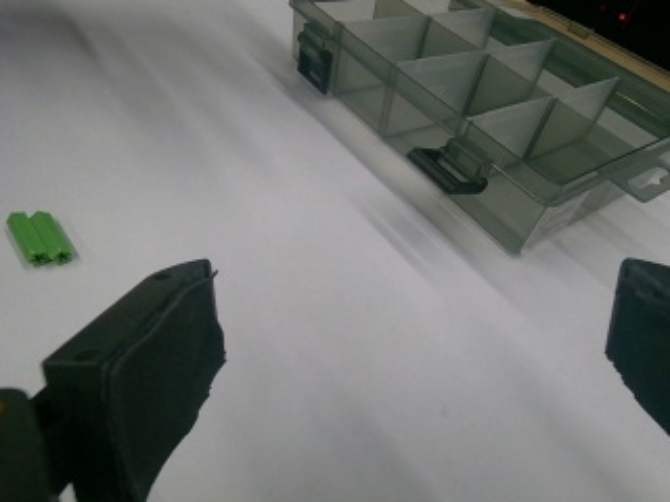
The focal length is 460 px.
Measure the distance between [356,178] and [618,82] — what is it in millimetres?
162

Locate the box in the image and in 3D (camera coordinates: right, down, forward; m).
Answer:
(495, 95), at (0.089, -0.086, 0.245)

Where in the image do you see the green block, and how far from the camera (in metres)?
(40, 235), 0.169 metres

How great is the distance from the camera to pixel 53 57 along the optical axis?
257 millimetres

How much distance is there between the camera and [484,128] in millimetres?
200

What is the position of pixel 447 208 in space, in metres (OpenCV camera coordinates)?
(0.054, -0.020, 0.214)

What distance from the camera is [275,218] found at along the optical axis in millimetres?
196

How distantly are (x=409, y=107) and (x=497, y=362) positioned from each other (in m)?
0.12

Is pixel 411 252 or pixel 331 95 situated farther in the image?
pixel 331 95

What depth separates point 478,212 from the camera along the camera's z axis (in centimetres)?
20.2

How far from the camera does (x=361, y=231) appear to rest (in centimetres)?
19.7

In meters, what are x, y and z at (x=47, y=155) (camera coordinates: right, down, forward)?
(-0.123, -0.041, 0.204)

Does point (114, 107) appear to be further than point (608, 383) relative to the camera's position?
Yes

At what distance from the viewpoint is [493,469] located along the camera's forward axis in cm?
13.4

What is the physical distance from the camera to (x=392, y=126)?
0.752 feet

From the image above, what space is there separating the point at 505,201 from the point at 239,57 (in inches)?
7.61

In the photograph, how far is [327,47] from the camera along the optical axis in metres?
0.25

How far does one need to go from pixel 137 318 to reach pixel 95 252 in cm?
12.0

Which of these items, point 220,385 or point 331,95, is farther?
point 331,95
